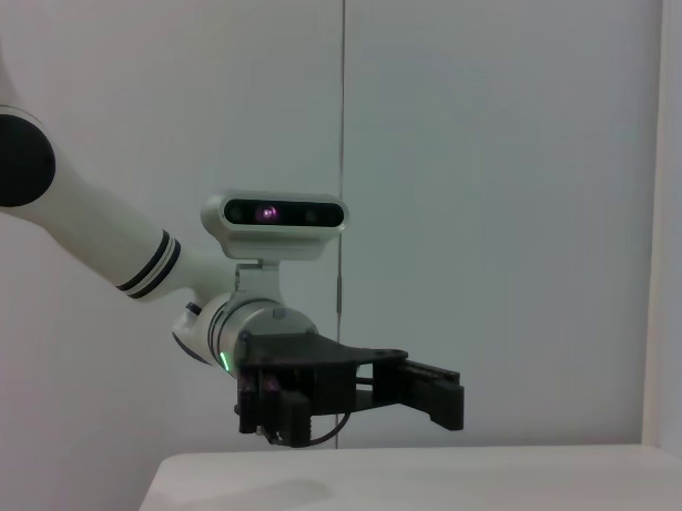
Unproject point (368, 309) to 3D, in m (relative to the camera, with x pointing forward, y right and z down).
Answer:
(0.812, 0.034, 0.066)

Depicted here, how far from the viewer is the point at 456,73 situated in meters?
0.786

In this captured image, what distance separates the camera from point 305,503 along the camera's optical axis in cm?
65.7

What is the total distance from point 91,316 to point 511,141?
537 millimetres

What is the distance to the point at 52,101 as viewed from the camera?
0.770m

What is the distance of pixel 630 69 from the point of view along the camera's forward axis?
0.796m

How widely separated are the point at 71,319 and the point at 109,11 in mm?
354

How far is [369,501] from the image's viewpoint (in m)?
0.656

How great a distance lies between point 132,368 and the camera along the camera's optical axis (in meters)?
0.808

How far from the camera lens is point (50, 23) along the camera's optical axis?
2.498 feet

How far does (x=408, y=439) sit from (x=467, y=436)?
0.239 feet

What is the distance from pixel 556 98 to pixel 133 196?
1.666 ft

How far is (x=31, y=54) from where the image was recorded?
76.4cm

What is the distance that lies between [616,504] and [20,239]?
68.9 centimetres

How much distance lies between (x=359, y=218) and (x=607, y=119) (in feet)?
1.040

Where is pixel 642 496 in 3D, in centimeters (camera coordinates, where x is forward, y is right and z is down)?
(63.9, 28.6, 22.9)

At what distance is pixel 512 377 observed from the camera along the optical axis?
82.5cm

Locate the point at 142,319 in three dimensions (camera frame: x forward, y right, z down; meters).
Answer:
(0.802, -0.235, 0.076)
